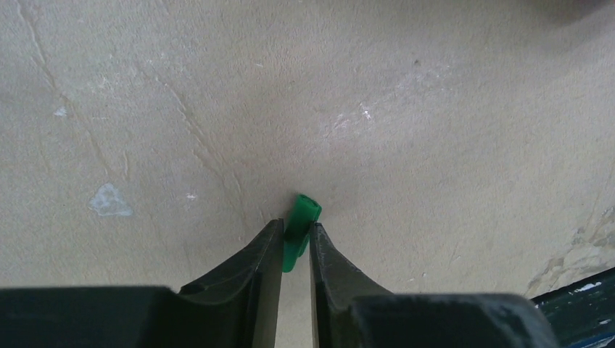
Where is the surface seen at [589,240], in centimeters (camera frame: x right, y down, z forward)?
(17.9, 4.1, 19.8)

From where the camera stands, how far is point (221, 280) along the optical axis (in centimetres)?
7.9

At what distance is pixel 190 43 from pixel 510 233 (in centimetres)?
19.6

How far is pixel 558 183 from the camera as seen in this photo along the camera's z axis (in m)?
0.17

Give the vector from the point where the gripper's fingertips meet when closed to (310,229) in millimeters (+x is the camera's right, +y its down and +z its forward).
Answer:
(7, -1, -11)

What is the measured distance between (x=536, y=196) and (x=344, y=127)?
0.402 feet

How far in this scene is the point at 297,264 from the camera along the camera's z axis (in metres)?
0.17

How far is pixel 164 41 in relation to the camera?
0.379ft

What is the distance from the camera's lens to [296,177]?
0.484 feet

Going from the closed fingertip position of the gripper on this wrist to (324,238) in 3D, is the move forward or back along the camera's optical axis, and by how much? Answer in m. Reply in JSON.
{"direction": "back", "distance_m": 0.032}

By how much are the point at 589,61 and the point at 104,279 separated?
25.8cm

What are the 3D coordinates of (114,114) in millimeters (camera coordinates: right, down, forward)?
(-79, -25, 123)

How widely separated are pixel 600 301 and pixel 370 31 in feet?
0.83

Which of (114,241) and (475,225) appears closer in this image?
(114,241)

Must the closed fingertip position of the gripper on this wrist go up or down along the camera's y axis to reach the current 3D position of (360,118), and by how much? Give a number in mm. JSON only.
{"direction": "up", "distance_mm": 50}

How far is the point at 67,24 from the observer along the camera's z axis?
4.28 inches

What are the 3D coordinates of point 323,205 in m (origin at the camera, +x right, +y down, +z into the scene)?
(0.006, 0.014, 0.156)

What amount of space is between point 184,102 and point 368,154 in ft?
0.28

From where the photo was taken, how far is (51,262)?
147 mm

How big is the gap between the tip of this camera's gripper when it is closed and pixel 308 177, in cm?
2.4

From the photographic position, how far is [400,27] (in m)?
0.13

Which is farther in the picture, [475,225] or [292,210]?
[475,225]

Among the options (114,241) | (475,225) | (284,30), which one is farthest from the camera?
(475,225)

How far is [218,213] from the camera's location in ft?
0.49

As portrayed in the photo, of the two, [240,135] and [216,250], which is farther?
[216,250]

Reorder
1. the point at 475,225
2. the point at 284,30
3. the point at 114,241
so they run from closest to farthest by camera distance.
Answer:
the point at 284,30
the point at 114,241
the point at 475,225

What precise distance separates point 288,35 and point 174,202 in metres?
0.09
